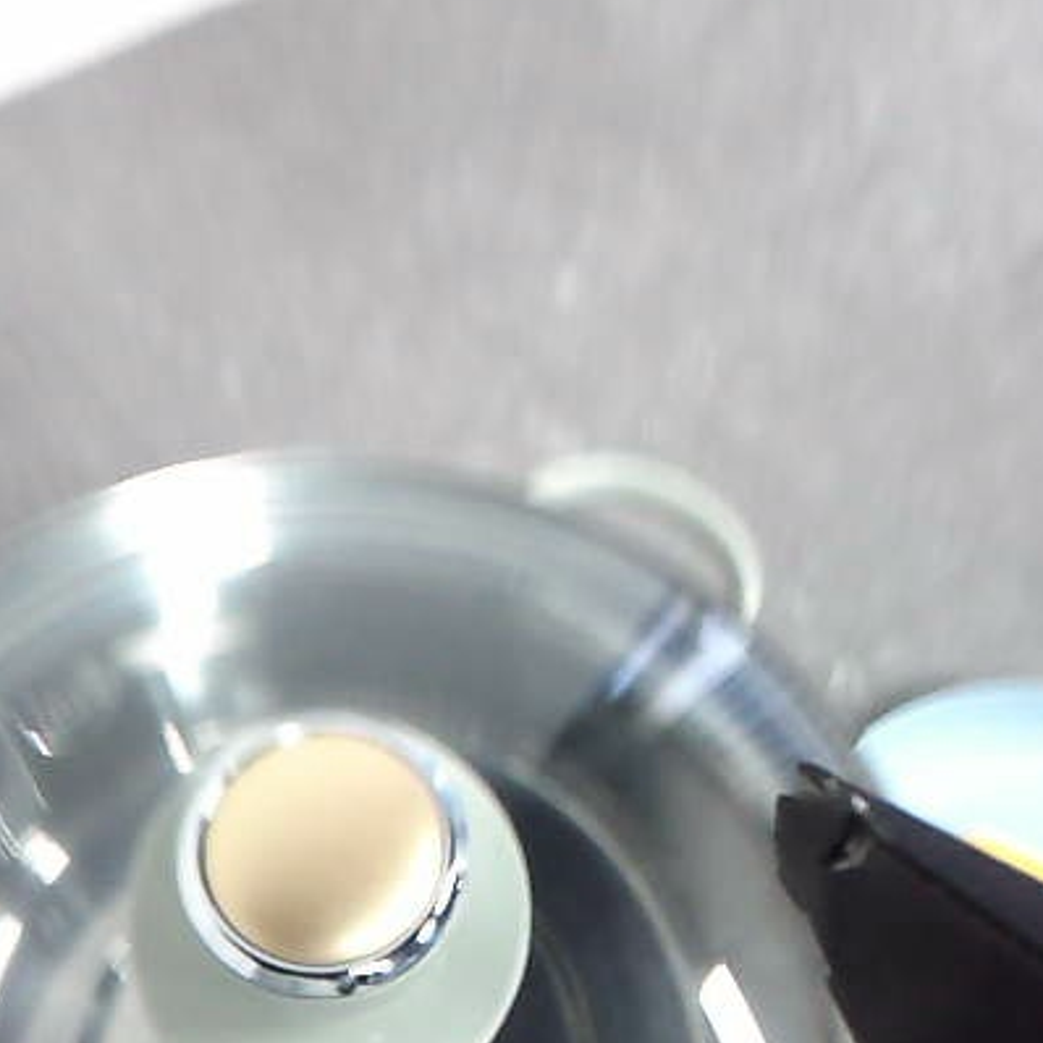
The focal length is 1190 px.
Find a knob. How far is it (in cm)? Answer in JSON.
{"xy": [328, 921], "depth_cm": 18.4}
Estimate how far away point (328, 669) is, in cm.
30.9
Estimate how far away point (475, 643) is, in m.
0.303
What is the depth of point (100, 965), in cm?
31.5
